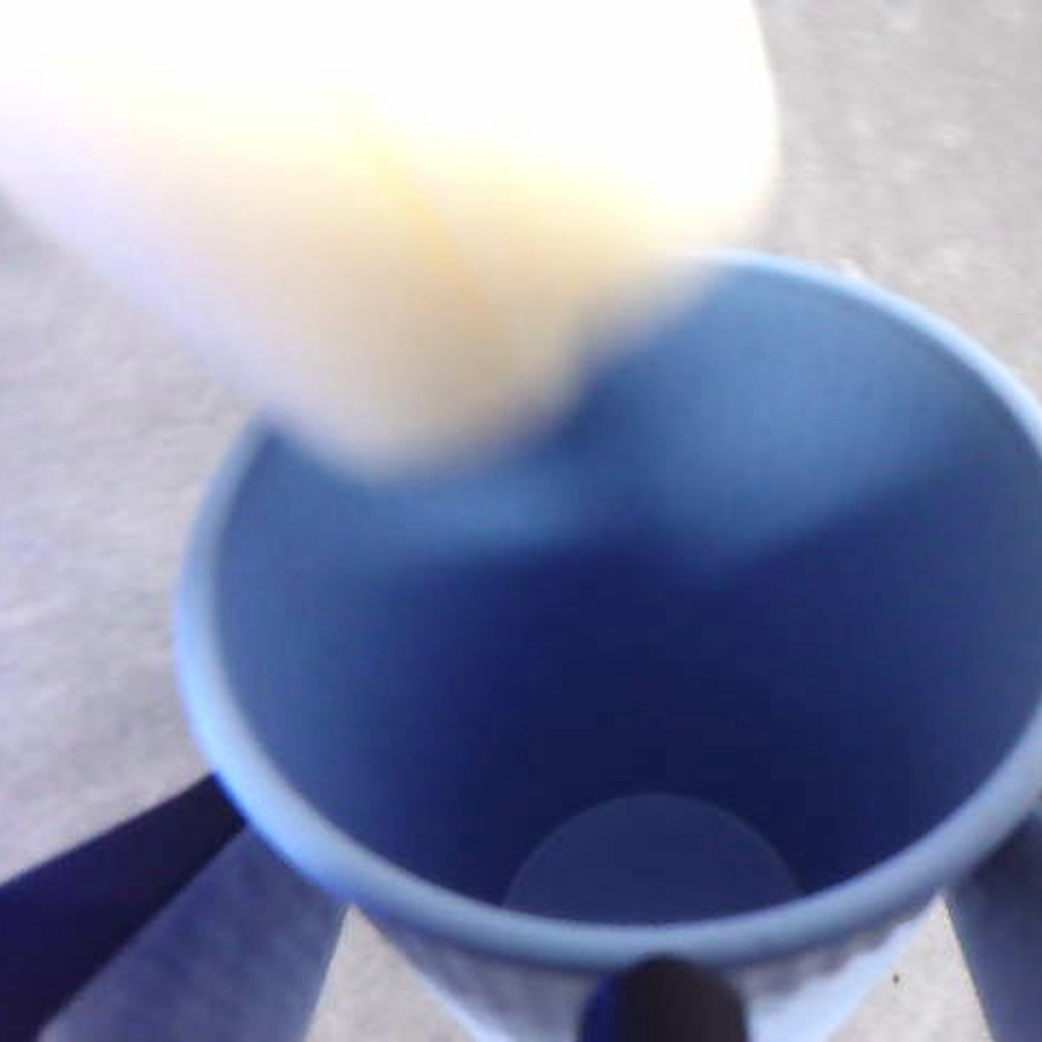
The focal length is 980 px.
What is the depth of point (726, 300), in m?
0.100
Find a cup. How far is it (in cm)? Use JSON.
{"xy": [702, 674], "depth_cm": 14.5}
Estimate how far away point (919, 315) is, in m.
0.091
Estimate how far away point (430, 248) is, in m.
0.096
